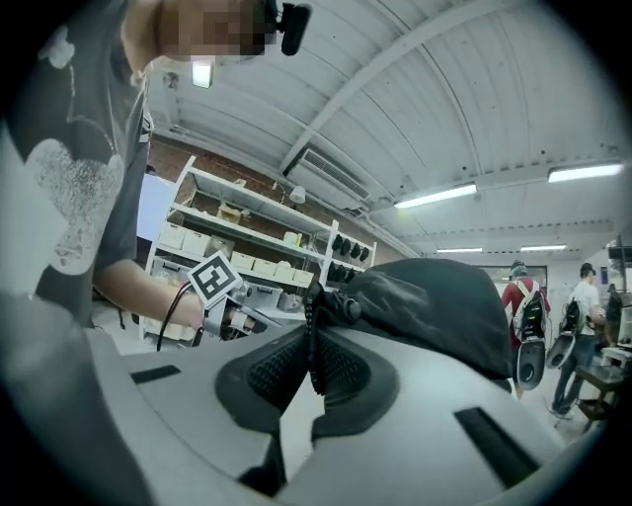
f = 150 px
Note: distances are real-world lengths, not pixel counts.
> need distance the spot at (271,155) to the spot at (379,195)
2.16 metres.
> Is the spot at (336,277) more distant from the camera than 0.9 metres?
Yes.
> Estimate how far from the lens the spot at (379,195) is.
2.72 metres.
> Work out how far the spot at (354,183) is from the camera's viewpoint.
2.23 metres.
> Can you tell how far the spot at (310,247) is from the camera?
2.28 metres.
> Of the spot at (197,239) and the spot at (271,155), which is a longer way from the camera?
The spot at (271,155).
